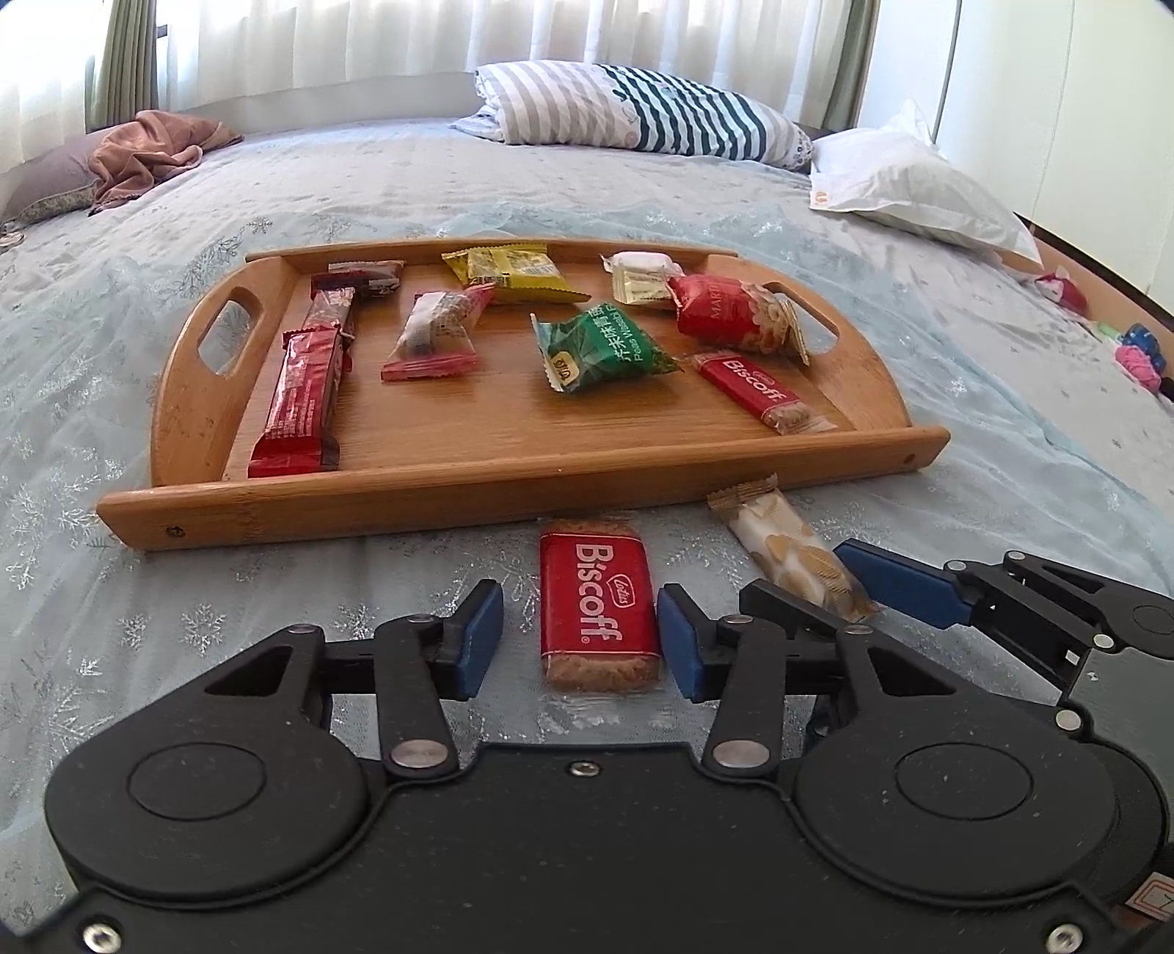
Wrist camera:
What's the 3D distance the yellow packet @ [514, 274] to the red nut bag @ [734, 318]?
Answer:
about 5.4 in
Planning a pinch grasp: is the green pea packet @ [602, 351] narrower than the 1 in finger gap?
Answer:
no
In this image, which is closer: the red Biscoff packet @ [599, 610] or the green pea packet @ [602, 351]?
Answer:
the red Biscoff packet
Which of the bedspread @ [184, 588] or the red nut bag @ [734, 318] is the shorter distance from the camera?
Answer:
the bedspread
